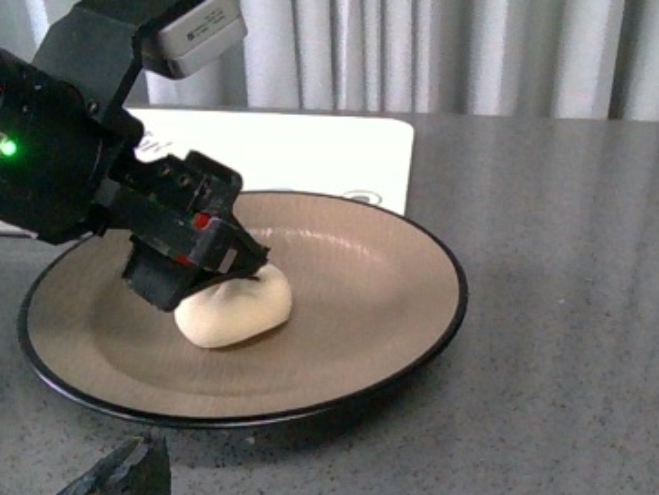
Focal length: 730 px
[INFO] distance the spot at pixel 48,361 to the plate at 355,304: 15.5 centimetres
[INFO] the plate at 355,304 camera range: 39.2 centimetres
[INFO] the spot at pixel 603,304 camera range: 43.3 centimetres
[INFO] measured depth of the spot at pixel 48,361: 31.6 centimetres
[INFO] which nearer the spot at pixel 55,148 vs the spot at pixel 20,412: the spot at pixel 55,148
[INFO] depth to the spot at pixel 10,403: 36.6 centimetres
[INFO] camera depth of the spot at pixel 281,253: 44.0 centimetres
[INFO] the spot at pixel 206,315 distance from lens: 34.9 centimetres
